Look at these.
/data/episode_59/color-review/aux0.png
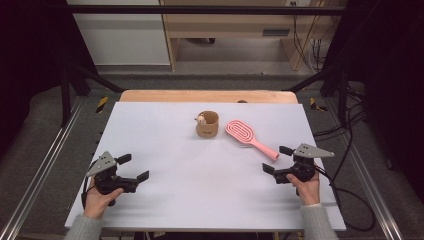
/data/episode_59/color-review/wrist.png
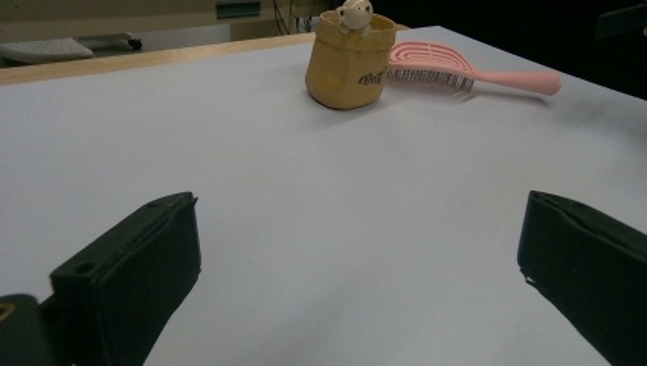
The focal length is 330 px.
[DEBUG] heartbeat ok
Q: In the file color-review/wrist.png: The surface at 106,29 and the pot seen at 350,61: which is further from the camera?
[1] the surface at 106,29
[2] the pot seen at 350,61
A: [1]
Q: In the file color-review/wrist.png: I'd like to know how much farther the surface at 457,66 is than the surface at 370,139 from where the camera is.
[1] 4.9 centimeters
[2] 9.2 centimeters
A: [2]
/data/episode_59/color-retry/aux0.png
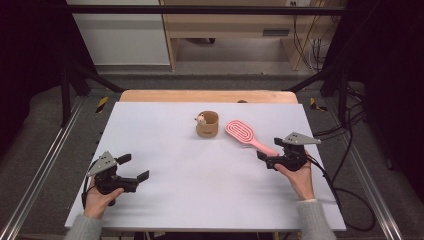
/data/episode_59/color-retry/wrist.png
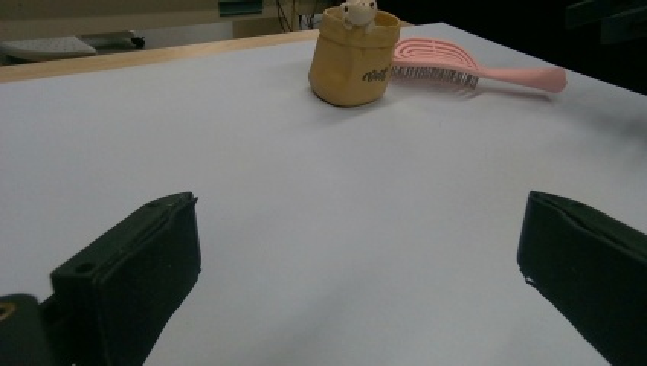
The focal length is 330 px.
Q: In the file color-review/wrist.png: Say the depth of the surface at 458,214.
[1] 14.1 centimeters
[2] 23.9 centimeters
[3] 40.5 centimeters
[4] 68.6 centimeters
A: [2]
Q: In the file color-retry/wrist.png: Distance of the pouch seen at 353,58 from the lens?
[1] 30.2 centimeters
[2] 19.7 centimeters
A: [1]
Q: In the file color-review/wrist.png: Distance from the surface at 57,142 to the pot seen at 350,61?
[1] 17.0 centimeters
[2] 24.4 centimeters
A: [2]
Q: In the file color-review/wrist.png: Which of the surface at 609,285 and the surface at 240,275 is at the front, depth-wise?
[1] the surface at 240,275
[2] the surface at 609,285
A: [2]
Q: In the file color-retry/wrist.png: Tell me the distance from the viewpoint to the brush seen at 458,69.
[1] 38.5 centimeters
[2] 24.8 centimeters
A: [1]
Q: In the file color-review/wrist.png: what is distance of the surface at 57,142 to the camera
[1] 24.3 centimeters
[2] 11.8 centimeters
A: [1]
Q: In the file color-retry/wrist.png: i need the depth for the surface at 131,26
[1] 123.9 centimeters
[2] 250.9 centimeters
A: [1]
